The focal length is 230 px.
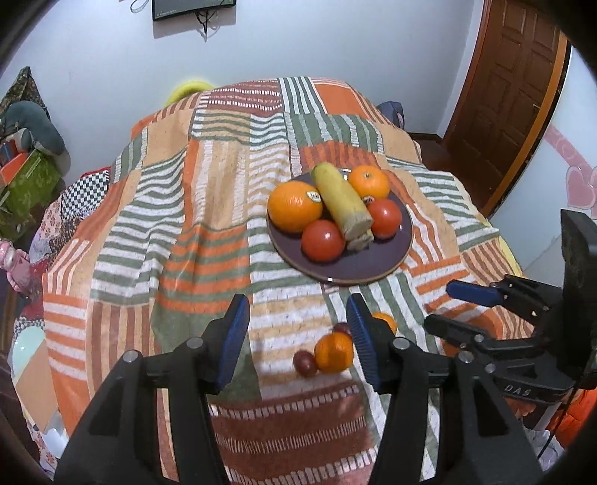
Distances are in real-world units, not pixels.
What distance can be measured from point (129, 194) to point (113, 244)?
5.47 inches

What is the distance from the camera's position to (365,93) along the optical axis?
1293 mm

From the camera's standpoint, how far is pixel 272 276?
24.6cm

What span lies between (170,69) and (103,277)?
1.155 m

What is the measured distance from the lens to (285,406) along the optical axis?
6.37 inches

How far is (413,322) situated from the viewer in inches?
8.53

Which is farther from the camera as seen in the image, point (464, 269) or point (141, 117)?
point (141, 117)

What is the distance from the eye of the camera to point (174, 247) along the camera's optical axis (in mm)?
256

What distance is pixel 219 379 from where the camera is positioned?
6.4 cm

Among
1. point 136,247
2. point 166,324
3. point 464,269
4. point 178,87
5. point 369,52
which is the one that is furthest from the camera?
point 369,52

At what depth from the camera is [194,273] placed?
24.6 cm

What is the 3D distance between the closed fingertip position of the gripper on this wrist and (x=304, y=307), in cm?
10.3

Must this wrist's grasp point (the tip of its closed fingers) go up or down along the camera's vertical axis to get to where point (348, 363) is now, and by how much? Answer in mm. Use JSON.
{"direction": "down", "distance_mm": 69}

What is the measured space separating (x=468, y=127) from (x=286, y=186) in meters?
2.136

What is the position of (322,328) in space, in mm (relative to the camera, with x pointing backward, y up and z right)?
(-215, -87, 22)

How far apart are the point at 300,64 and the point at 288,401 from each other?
4.660 ft

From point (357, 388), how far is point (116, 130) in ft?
4.875

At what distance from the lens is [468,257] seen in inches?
11.13

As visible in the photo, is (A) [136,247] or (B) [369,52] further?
(B) [369,52]

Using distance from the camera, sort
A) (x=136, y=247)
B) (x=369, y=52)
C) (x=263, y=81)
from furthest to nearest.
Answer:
(x=369, y=52) > (x=263, y=81) > (x=136, y=247)

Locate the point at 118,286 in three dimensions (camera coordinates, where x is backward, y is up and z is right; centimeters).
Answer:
(-20.7, -5.5, -21.6)

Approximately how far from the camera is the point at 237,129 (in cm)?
39.9

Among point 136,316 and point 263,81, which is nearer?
point 136,316

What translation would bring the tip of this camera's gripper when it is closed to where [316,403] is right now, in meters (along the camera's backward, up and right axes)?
(-0.033, -0.108, 0.015)

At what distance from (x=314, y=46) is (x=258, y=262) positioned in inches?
51.70

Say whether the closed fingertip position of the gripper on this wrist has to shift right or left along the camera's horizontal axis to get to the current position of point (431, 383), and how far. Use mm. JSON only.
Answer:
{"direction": "right", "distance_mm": 48}

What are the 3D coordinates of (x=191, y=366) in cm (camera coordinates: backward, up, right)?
(-6.2, -4.2, -3.6)
